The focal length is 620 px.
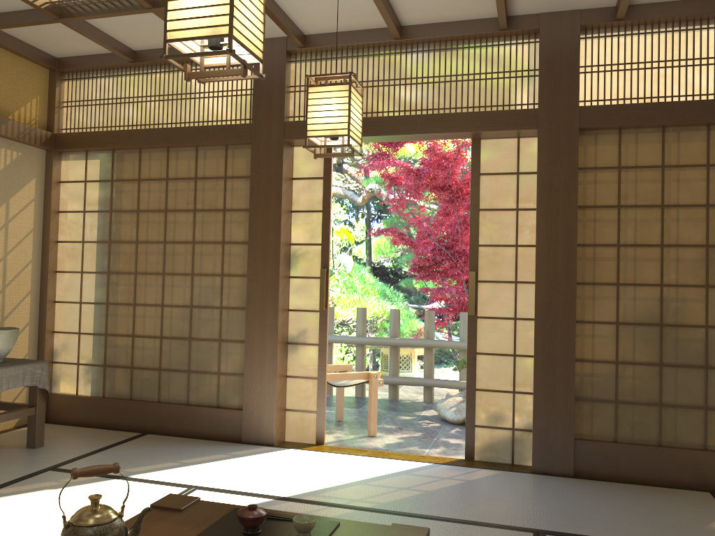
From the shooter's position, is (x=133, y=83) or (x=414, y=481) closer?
(x=414, y=481)

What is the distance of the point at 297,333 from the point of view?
466 centimetres

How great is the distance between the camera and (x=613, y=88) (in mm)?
4013

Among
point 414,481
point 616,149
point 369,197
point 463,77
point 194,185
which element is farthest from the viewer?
point 369,197

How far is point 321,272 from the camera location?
15.0ft

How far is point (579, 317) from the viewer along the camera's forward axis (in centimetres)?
402

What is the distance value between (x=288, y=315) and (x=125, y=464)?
1510 millimetres

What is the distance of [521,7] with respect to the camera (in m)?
3.99

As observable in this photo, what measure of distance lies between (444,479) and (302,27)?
126 inches

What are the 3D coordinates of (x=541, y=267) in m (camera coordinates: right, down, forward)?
(1.19, 0.00, 4.00)

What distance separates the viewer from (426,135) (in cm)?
429

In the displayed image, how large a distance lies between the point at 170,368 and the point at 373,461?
179 cm

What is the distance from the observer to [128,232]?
4974 mm

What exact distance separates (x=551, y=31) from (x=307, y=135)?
2079mm

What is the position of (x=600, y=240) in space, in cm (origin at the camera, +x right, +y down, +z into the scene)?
(157, -18, 400)

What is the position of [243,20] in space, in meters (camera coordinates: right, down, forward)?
(-0.34, -0.73, 1.83)

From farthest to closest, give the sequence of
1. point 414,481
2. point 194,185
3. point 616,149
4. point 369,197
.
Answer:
point 369,197
point 194,185
point 616,149
point 414,481

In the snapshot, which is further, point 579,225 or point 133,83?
point 133,83

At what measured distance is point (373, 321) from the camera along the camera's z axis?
10582 mm

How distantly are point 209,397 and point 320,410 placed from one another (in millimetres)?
871

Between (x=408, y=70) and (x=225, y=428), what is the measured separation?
293 cm

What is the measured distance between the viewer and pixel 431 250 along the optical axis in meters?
7.50

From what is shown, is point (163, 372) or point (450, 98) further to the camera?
point (163, 372)
